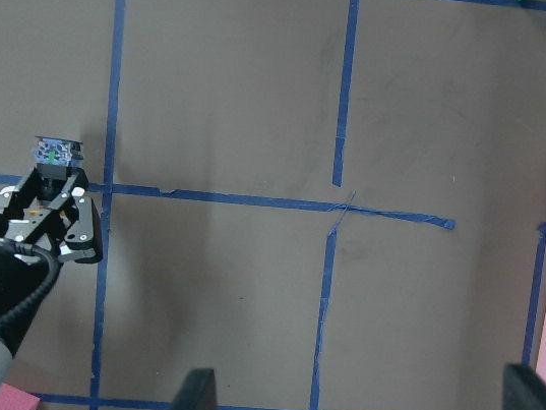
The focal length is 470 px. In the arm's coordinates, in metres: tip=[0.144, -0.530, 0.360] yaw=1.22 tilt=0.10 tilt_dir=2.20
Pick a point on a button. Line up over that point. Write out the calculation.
Button: at (57, 151)
Going straight down, the gripper lands at: (316, 254)
Gap right in the image ≈ -0.240 m
Gap up in the image ≈ 0.110 m
Image right, in the arm's axes = (cos(yaw), sin(yaw)) = (cos(1.22), sin(1.22)) = (0.344, 0.939)
Image up, in the arm's axes = (-sin(yaw), cos(yaw)) = (-0.939, 0.344)
Move = gap right × image right + gap up × image up = -0.240 × (0.344, 0.939) + 0.110 × (-0.939, 0.344) = (-0.186, -0.188) m
Target = tip + move = (0.144, -0.530) + (-0.186, -0.188) = (-0.042, -0.718) m
Length of the move = √((-0.186)² + (-0.188)²) = 0.264 m
Lined up before the move (within 0.02 m)? 0.264 ≥ 0.02, so no
